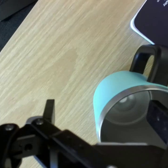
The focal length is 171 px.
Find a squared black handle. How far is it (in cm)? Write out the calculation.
Pixel: (163, 62)
Edge pixels: (147, 81), (159, 45)
Size in the image = √((159 − 147)² + (81 − 45)²) = 38 px
Physical size ≈ 3.8 cm
Depth = focal length × physical size ÷ size in the image = 171 × 3.8 ÷ 38 = 17.1 cm
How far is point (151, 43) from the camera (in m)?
0.244
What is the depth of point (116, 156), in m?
0.086
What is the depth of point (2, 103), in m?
0.293
